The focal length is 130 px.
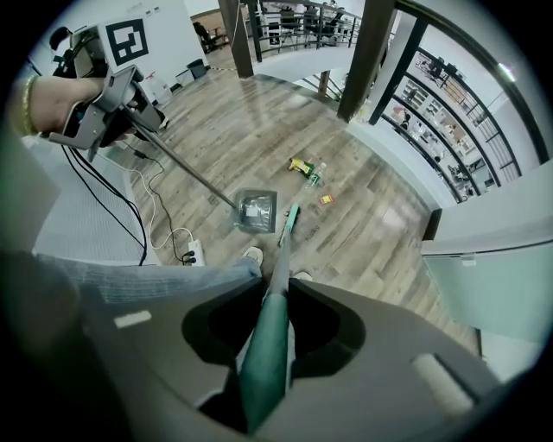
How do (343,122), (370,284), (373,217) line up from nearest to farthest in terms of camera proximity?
(370,284)
(373,217)
(343,122)

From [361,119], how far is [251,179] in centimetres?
95.7

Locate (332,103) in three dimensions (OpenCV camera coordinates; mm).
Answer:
(538, -1104, 976)

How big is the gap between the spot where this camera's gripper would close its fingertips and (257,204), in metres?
0.700

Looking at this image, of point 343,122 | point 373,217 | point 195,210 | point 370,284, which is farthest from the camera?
point 343,122

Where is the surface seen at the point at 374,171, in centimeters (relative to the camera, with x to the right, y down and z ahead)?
(71.1, -32.9, 79.5)

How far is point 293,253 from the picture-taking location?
0.714 metres

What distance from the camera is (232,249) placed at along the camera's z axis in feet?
2.430

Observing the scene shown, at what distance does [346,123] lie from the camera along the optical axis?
2.962 feet

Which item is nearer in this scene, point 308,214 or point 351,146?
point 308,214

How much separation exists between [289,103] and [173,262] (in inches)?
64.59

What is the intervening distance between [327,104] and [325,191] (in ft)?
3.089

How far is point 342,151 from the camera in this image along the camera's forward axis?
843mm

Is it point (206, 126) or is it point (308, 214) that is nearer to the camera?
point (308, 214)

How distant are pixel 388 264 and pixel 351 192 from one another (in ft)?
1.714

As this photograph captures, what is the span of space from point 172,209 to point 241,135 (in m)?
0.790

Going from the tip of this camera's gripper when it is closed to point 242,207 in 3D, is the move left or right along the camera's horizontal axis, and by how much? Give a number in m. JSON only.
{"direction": "left", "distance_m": 0.205}

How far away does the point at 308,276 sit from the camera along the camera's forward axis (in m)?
0.660

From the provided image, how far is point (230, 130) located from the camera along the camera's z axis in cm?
95.4

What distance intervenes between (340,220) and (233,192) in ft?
2.272

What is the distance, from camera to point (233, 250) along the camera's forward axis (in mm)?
738

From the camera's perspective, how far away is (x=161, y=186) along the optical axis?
88.9cm

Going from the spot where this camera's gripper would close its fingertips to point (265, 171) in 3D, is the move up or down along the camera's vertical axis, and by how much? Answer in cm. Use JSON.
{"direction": "up", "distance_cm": 35.3}

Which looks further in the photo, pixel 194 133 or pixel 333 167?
pixel 194 133

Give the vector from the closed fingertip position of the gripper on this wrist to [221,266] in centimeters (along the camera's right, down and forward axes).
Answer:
(-32.3, 24.6, 61.3)

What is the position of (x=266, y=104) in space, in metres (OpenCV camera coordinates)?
(-0.097, -1.066, 1.010)

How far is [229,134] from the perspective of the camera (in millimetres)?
945
